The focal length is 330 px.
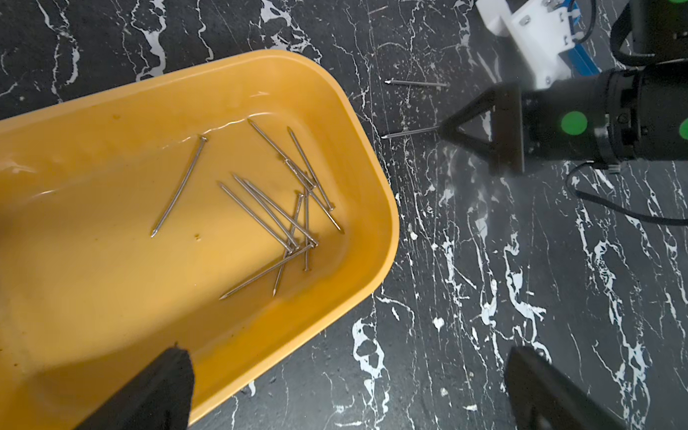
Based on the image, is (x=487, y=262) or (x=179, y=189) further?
(x=487, y=262)

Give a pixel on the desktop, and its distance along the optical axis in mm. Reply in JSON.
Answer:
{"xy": [452, 309], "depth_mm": 306}

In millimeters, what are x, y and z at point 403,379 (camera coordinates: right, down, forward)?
(48, 122, 282)

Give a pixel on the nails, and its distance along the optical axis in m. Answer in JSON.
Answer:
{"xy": [272, 209], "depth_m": 0.260}

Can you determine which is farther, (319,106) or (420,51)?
(420,51)

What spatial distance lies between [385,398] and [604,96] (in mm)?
256

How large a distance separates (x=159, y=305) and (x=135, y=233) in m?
0.047

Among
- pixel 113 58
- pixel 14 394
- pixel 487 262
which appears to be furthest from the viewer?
pixel 487 262

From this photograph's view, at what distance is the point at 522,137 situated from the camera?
243 mm

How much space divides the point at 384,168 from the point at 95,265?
0.726 feet

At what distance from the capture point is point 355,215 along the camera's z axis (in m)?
0.267

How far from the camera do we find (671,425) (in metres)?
0.380

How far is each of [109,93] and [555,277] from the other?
0.410m

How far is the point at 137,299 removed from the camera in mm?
224

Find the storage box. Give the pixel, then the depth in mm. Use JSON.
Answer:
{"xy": [39, 245], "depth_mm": 210}

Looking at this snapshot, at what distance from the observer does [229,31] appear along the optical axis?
267mm

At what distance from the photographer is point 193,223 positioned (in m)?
0.240

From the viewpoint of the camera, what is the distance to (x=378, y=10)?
321 mm

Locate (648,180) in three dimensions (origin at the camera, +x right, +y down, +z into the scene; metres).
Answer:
(0.407, -0.044, 0.434)

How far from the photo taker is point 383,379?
27.6 centimetres
